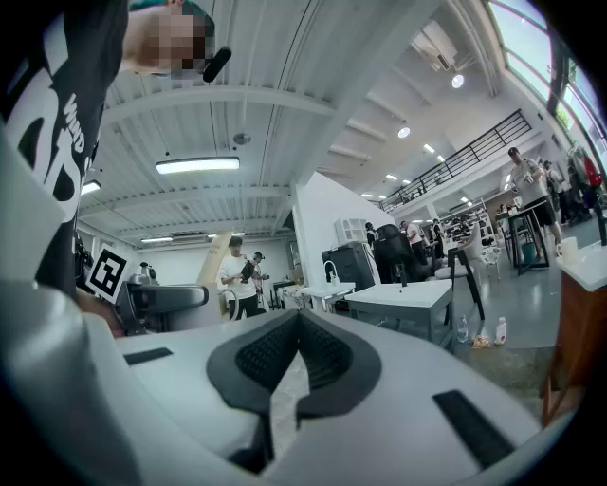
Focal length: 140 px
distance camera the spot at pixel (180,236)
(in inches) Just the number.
157.3
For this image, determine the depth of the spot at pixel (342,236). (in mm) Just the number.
3429
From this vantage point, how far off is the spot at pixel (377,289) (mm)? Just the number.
1118
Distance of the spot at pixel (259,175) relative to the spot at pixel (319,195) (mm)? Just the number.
1768
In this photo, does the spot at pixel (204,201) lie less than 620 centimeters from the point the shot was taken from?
Yes
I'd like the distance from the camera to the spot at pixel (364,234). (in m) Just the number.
3.601
